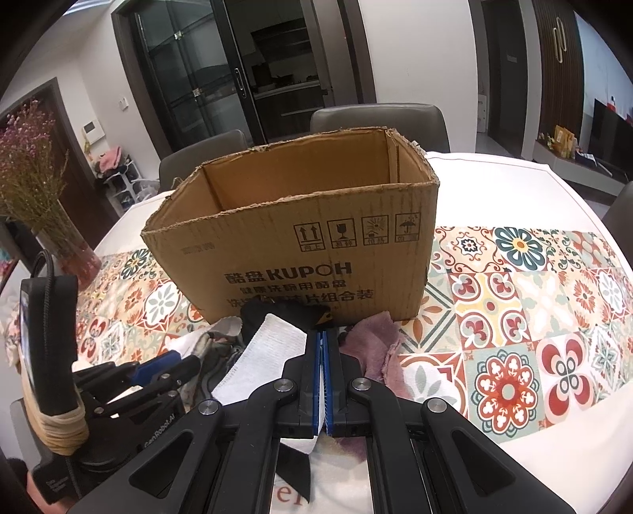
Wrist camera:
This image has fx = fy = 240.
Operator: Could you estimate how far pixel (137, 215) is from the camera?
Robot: Estimated at 64.6 centimetres.
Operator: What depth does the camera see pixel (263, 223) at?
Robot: Estimated at 15.2 centimetres.
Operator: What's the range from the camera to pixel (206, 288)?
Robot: Pixel (206, 288) sits about 20.8 centimetres away.
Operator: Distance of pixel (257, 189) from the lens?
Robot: Around 28.7 centimetres.
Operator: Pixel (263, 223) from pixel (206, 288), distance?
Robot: The distance is about 10.0 centimetres.
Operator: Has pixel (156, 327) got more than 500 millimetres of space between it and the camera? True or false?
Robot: False
